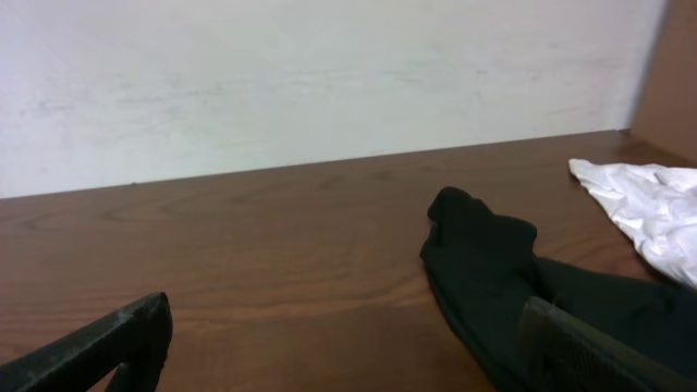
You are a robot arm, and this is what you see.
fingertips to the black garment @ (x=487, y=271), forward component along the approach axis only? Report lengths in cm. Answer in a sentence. Along where the gripper points, the separation between its tips and the black garment @ (x=487, y=271) is 18.1 cm.
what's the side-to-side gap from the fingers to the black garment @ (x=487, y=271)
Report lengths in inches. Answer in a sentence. Seen from the wrist camera, the black garment @ (x=487, y=271) is offset from the fingertips by 4.8 in to the right.
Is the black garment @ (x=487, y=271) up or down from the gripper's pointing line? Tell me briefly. The gripper should go down.
